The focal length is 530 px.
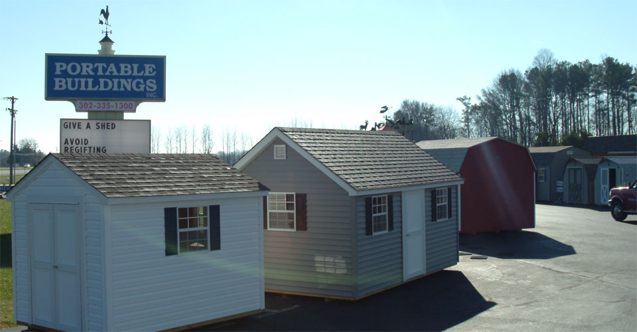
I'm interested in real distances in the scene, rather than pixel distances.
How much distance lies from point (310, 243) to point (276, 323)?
285 cm

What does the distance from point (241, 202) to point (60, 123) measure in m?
5.89

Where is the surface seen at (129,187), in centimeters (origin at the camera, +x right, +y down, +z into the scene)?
(-345, 39, 974)

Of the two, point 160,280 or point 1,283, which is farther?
point 1,283

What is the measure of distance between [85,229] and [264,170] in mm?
5397

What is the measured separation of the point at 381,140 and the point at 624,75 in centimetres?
5375

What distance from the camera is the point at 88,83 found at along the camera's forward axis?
46.4ft

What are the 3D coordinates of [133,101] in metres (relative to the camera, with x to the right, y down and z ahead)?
(-5.01, -1.73, 14.40)

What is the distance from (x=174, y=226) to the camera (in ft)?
33.5

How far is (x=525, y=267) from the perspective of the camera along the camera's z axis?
16.7m

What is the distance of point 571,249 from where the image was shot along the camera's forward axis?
19875mm

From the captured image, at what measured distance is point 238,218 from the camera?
36.7 ft

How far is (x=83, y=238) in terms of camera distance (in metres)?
9.58

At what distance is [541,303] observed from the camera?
40.6 ft

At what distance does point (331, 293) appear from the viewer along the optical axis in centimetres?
1282

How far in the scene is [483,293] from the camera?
532 inches

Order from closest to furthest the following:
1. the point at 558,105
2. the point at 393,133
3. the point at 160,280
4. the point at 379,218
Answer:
the point at 160,280 < the point at 379,218 < the point at 393,133 < the point at 558,105

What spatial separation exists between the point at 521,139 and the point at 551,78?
874 centimetres

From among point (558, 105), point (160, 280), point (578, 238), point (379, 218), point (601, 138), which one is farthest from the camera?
point (558, 105)

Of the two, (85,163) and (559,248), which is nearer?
(85,163)

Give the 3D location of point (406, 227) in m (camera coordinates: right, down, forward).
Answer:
(2.39, 1.67, 14.48)

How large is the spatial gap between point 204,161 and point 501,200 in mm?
17324

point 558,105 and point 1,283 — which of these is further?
point 558,105
